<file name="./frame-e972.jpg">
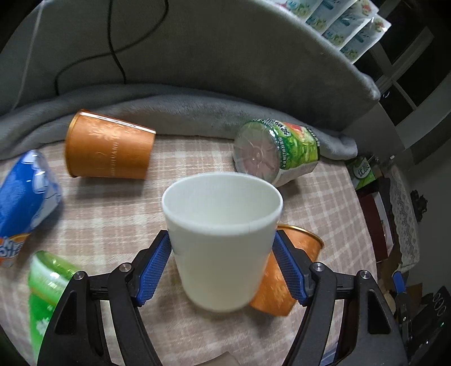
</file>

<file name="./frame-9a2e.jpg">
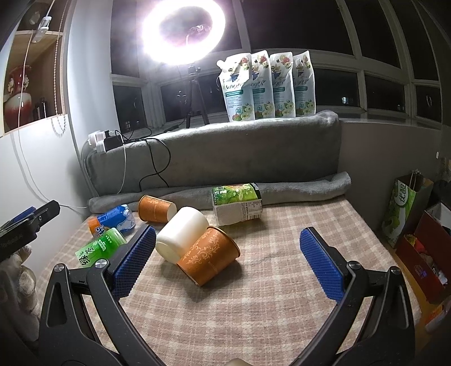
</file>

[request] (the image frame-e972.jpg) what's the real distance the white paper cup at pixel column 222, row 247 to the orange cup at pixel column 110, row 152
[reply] Somewhere around 0.121 metres.
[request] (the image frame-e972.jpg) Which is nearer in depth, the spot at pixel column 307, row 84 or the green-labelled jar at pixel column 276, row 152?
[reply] The green-labelled jar at pixel column 276, row 152.
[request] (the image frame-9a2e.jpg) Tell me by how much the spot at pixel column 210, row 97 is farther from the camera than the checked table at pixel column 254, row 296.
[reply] The spot at pixel column 210, row 97 is 0.910 metres farther back.
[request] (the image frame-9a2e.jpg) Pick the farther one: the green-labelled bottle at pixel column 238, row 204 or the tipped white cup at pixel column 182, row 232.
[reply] The green-labelled bottle is deeper.
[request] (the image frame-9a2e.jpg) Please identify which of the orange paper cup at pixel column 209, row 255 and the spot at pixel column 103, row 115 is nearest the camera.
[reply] The closer one is the orange paper cup at pixel column 209, row 255.
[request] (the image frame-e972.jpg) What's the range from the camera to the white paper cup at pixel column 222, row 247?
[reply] The depth is 0.078 metres.
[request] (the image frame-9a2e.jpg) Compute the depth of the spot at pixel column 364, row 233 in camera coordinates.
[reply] 0.248 metres or so.
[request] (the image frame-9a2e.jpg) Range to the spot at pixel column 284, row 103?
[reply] It's 0.472 metres away.
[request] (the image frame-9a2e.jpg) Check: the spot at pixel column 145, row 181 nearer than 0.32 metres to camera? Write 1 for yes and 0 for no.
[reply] 0
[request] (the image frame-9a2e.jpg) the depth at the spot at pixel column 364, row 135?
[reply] Looks like 0.363 metres.
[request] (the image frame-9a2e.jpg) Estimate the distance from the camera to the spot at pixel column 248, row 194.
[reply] The depth is 0.341 metres.
